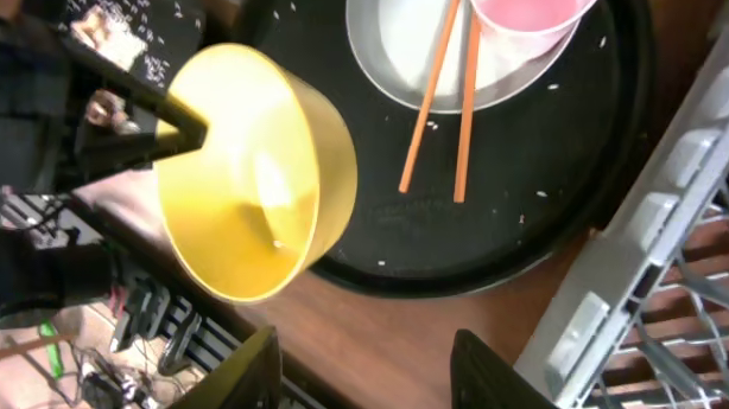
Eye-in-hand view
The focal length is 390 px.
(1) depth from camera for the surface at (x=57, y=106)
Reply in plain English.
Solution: Approximately 0.140 meters.
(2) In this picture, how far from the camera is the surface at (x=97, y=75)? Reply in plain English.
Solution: 0.157 meters, roughly.
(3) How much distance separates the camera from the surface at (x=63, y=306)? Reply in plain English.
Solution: Somewhere near 0.366 meters.
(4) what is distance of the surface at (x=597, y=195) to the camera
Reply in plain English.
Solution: Around 0.279 meters.
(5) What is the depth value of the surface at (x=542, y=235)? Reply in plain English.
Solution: It's 0.302 meters away.
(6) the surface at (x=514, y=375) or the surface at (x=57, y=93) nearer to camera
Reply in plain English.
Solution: That would be the surface at (x=514, y=375).
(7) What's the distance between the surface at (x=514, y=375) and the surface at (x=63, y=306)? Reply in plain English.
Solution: Somewhere around 0.442 meters.
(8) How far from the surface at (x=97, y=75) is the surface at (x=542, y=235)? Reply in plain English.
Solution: Roughly 0.299 meters.
